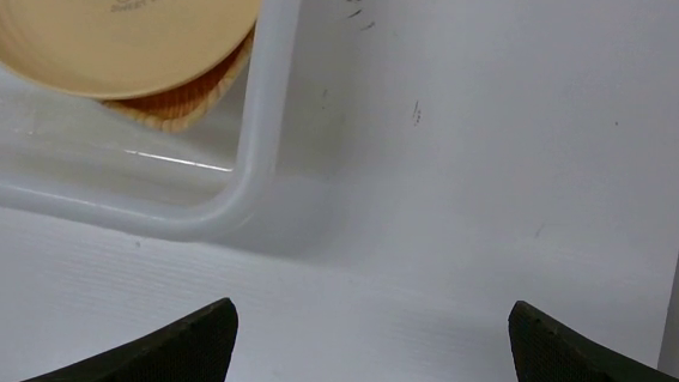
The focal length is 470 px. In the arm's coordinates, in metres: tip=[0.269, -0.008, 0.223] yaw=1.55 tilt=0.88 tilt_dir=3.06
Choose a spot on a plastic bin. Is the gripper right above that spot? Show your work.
Plastic bin: pixel (74, 162)
Where the gripper would land: (364, 276)
Offset right in the image ≈ -0.214 m
Offset up in the image ≈ 0.085 m
Image right, in the arm's axes = (cos(yaw), sin(yaw)) = (cos(1.55), sin(1.55)) = (0.021, 1.000)
Image up, in the arm's axes = (-sin(yaw), cos(yaw)) = (-1.000, 0.021)
Move = offset right · image right + offset up · image up = -0.214 · (0.021, 1.000) + 0.085 · (-1.000, 0.021) = (-0.089, -0.212) m
Goal = tip + move = (0.269, -0.008) + (-0.089, -0.212) = (0.180, -0.220) m
Length of the move = √((-0.089)² + (-0.212)²) = 0.230 m
Lined up (within 0.02 m)? 0.230 ≥ 0.02, so no
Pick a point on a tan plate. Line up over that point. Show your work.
Tan plate: pixel (101, 31)
Where the gripper would land: (364, 276)
Offset right in the image ≈ -0.173 m
Offset up in the image ≈ 0.162 m
Image right, in the arm's axes = (cos(yaw), sin(yaw)) = (cos(1.55), sin(1.55)) = (0.021, 1.000)
Image up, in the arm's axes = (-sin(yaw), cos(yaw)) = (-1.000, 0.021)
Move = offset right · image right + offset up · image up = -0.173 · (0.021, 1.000) + 0.162 · (-1.000, 0.021) = (-0.166, -0.170) m
Goal = tip + move = (0.269, -0.008) + (-0.166, -0.170) = (0.103, -0.178) m
Length of the move = √((-0.166)² + (-0.170)²) = 0.238 m
Lined up already (within 0.02 m)? 0.238 ≥ 0.02, so no
